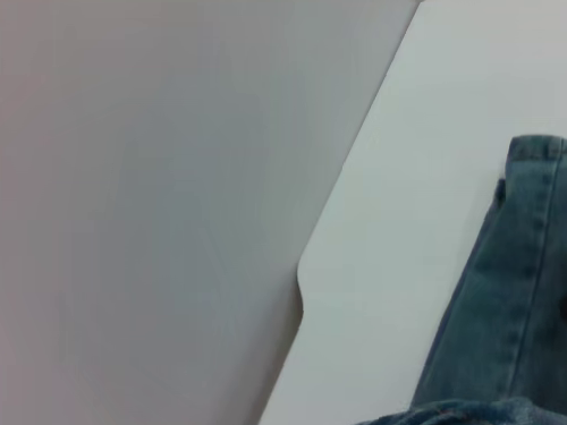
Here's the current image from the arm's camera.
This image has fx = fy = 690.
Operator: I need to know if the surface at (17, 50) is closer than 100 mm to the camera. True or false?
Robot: False
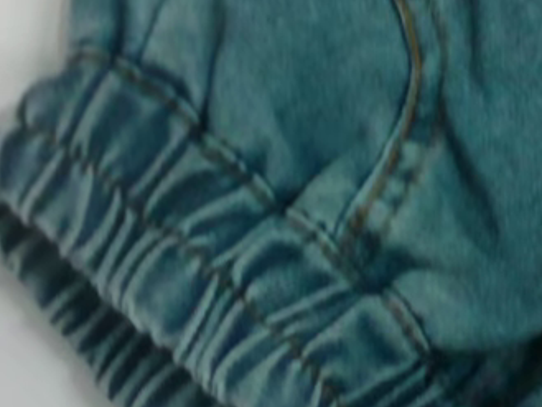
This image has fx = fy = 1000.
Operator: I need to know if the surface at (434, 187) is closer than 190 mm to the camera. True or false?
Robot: False
